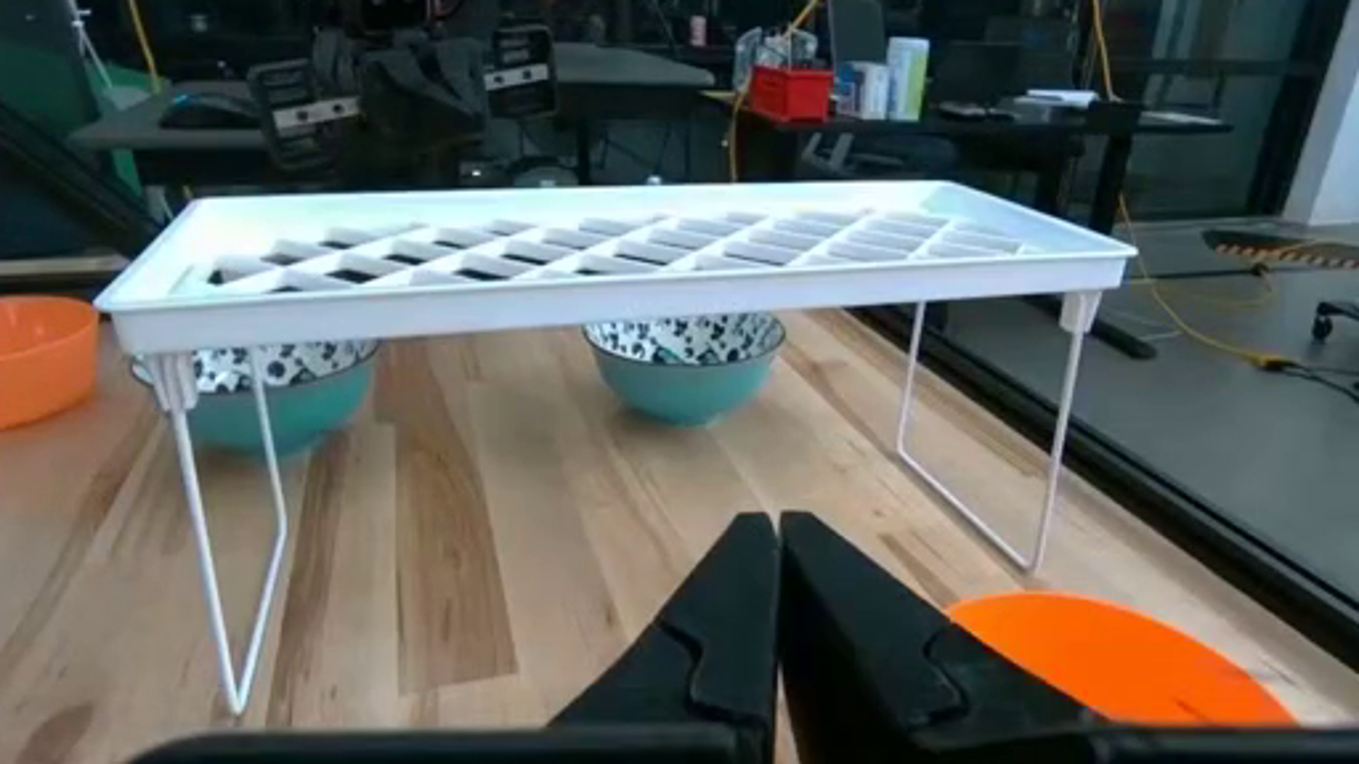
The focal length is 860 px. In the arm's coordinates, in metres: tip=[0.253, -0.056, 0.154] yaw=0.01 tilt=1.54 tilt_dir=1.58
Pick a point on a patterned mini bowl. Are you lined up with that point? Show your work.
Patterned mini bowl: at (680, 367)
Spot straight below the gripper: below the picture
Gap right in the picture ≈ -0.021 m
Gap up in the picture ≈ 0.352 m
Picture right, in the arm's axes = (cos(yaw), sin(yaw)) = (cos(0.01), sin(0.01)) = (1.000, 0.010)
Picture up, in the arm's axes = (-sin(yaw), cos(yaw)) = (-0.010, 1.000)
Move = gap right × picture right + gap up × picture up = -0.021 × (1.000, 0.010) + 0.352 × (-0.010, 1.000) = (-0.025, 0.352) m
Target = tip + move = (0.253, -0.056) + (-0.025, 0.352) = (0.228, 0.296) m
Distance to move = √((-0.025)² + 0.352²) = 0.353 m
Lined up (within 0.02 m)? 0.353 ≥ 0.02, so no
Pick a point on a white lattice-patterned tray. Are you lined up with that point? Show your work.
White lattice-patterned tray: at (269, 269)
Spot straight below the gripper: below the picture
Gap right in the picture ≈ -0.164 m
Gap up in the picture ≈ 0.203 m
Picture right, in the arm's axes = (cos(yaw), sin(yaw)) = (cos(0.01), sin(0.01)) = (1.000, 0.010)
Picture up, in the arm's axes = (-sin(yaw), cos(yaw)) = (-0.010, 1.000)
Move = gap right × picture right + gap up × picture up = -0.164 × (1.000, 0.010) + 0.203 × (-0.010, 1.000) = (-0.166, 0.201) m
Target = tip + move = (0.253, -0.056) + (-0.166, 0.201) = (0.087, 0.145) m
Distance to move = √((-0.166)² + 0.201²) = 0.261 m
Lined up (within 0.02 m)? 0.261 ≥ 0.02, so no
